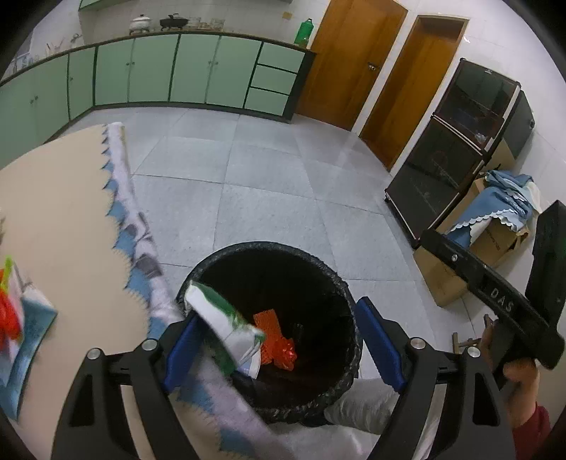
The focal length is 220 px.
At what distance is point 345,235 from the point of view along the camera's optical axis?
40.14 inches

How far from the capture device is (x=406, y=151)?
1.638m

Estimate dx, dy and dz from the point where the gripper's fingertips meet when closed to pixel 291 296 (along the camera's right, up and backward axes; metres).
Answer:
(0.020, -0.099, -0.379)

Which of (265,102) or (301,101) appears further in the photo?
(301,101)

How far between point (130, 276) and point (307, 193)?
110.3 centimetres

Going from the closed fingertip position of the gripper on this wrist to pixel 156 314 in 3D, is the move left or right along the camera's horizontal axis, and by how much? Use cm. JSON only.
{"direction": "left", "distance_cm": 7.3}

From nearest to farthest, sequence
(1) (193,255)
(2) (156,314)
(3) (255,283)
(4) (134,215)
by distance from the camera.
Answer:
(2) (156,314), (4) (134,215), (3) (255,283), (1) (193,255)

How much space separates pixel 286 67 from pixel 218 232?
1.582m

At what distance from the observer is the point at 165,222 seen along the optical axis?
753 millimetres

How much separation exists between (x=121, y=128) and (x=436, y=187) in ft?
4.312

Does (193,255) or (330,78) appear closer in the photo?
(193,255)

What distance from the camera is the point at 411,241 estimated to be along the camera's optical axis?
1.137 metres

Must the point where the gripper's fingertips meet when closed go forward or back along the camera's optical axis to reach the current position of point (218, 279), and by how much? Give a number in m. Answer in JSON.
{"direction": "forward", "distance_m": 0.281}

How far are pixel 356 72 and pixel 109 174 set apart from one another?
269.8 cm

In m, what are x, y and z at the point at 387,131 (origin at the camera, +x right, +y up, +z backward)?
(1.238, 1.294, -2.109)

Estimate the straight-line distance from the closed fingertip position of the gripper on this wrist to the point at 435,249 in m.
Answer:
0.128

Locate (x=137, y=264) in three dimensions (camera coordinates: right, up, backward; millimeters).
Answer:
(-97, -15, -119)

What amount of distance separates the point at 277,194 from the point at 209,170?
0.381 metres

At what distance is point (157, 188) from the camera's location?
2.796 ft

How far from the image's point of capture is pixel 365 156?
193.2 cm

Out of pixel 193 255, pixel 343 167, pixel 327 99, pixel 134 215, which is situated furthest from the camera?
pixel 327 99

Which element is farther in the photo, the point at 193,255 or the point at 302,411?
the point at 193,255

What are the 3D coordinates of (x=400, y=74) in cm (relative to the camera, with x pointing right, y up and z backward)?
(135.8, 192.6, -166.4)

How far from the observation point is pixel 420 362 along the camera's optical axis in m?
0.057

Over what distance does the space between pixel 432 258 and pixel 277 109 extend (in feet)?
5.668

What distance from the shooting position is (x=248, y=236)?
836 mm

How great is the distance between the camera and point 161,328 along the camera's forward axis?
3.96 inches
